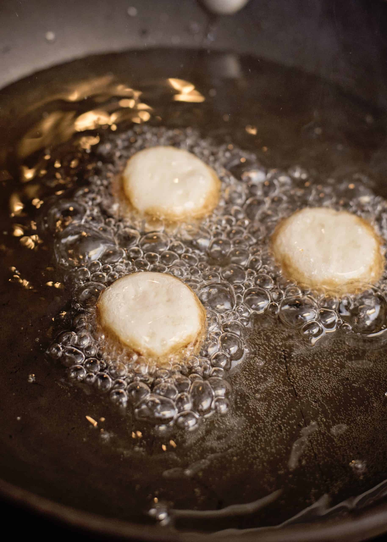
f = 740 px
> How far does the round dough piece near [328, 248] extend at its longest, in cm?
About 5.5 cm
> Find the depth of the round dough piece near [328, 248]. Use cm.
About 35.9 cm
